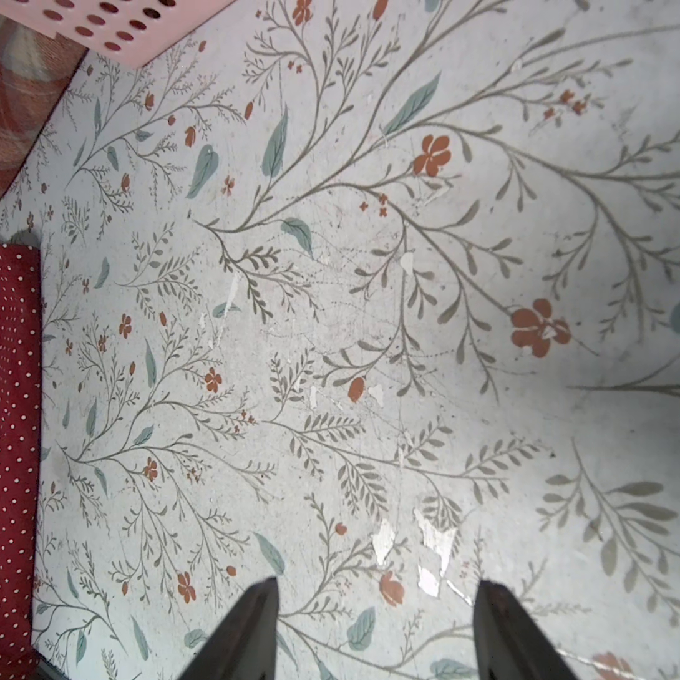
What's the left/right, up/down, in/out move that gets the jaws onto the pink basket @ (131, 29) in millimeters? Return JSON. Count right and up and forward as positive.
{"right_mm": -152, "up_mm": 145, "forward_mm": 241}
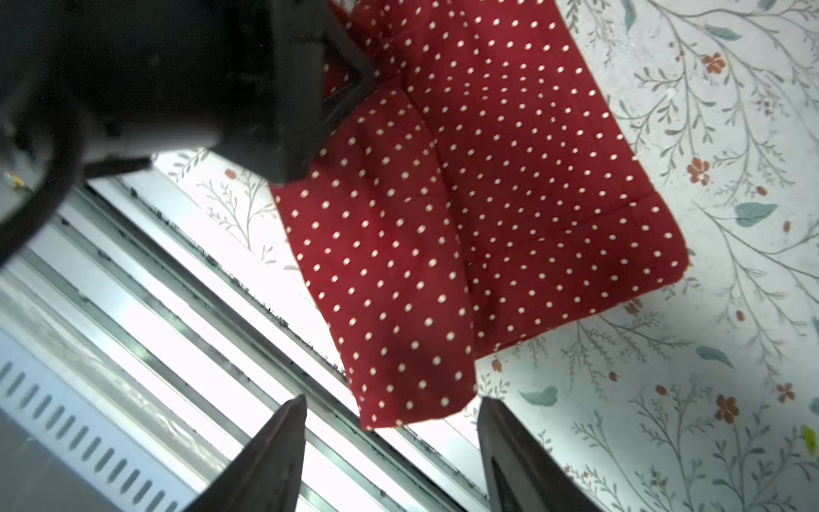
What's the left/right, up/down, in/out move that gets the jaws onto the dotted cloth @ (479, 219) in millimeters? Return JSON. Positive means right and up and forward.
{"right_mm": 56, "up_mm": 15, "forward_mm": 134}
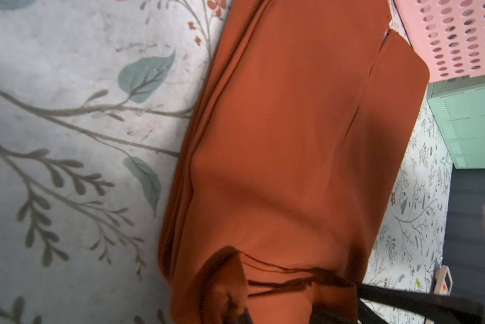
What's the left/right, up/down, in/out move that gets the jaws onto the pink basket @ (456, 31) in millimeters? Return JSON. Use signs: + is right and up and forward.
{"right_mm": 303, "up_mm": 131, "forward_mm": 247}
